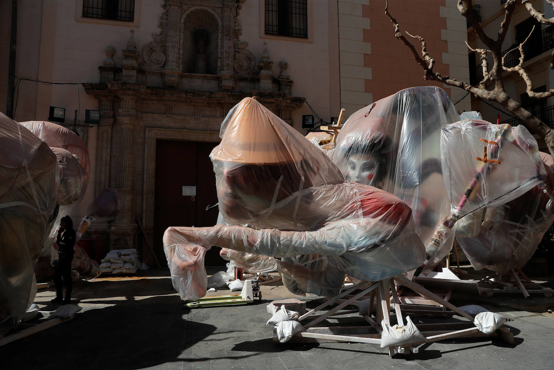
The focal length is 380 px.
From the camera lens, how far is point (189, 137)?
401 inches

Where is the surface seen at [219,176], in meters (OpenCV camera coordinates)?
(-0.58, -0.09, 3.79)

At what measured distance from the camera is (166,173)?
10.1 m

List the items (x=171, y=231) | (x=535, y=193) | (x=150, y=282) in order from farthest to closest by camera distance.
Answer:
(x=150, y=282), (x=535, y=193), (x=171, y=231)

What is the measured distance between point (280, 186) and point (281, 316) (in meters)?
1.73

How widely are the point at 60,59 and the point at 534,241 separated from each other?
11002mm

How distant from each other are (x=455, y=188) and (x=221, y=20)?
27.5ft

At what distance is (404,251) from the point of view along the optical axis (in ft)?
12.6

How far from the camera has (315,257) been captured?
167 inches

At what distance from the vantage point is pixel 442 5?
40.5 feet

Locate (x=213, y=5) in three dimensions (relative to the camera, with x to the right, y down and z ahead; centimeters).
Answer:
(-176, -496, 1048)

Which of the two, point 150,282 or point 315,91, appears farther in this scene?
point 315,91

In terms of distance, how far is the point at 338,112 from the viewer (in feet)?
35.9

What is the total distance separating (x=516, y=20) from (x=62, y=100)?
17.4 metres

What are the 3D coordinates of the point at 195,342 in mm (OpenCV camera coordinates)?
(-900, 1739, 4180)

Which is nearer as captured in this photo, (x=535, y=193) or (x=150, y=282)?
(x=535, y=193)

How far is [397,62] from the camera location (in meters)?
11.7

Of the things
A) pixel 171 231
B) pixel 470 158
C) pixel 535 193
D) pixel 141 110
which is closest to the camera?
pixel 171 231

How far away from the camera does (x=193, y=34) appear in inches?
432

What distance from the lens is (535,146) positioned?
4.80 m

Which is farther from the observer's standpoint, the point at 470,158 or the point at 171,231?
the point at 470,158

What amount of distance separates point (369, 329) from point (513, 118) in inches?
597

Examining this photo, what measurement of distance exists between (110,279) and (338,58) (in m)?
8.53
